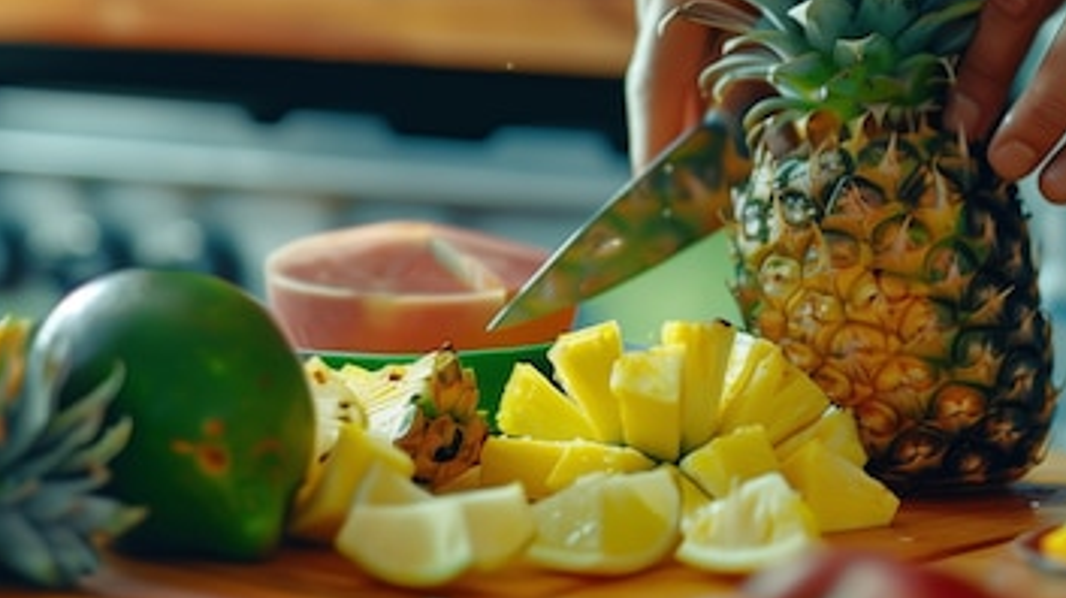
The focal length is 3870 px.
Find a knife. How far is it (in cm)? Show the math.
Position in the image: (641, 221)
Opposite edges: (487, 330), (744, 140)
Size in pixels = √((744 − 487)² + (330 − 140)²) = 320 px
Physical size ≈ 11.4 cm
Depth = focal length × physical size / size in pixels = 3870 × 11.4 / 320 = 137.9 cm
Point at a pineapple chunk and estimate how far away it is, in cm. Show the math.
Position in the image: (554, 463)
Opposite edges: (478, 469), (650, 460)
Size in pixels = √((650 − 478)² + (469 − 460)²) = 172 px
Physical size ≈ 5.5 cm
Depth = focal length × physical size / size in pixels = 3870 × 5.5 / 172 = 123.8 cm
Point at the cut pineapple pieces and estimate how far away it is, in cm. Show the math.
Position in the image: (690, 430)
Opposite edges: (505, 394), (895, 496)
Size in pixels = √((895 − 505)² + (496 − 394)²) = 403 px
Physical size ≈ 13.0 cm
Depth = focal length × physical size / size in pixels = 3870 × 13.0 / 403 = 124.8 cm
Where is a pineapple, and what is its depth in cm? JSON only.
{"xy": [859, 73], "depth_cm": 131.9}
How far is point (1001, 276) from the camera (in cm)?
131.3
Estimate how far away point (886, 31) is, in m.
1.321
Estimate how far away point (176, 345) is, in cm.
116.0
